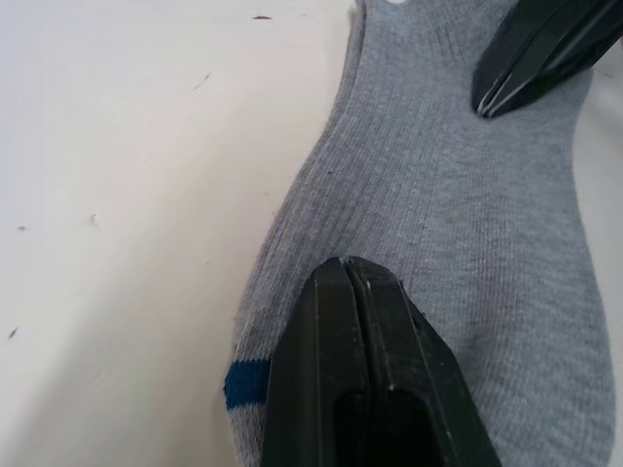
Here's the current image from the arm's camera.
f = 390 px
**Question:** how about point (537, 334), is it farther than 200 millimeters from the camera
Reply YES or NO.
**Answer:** NO.

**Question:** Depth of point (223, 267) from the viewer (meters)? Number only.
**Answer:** 0.092

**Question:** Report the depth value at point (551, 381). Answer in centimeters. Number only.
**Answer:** 7.8

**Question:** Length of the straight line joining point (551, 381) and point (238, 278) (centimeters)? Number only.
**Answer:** 7.0

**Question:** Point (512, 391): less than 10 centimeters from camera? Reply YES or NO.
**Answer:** YES.

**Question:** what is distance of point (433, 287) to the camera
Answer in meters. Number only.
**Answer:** 0.094

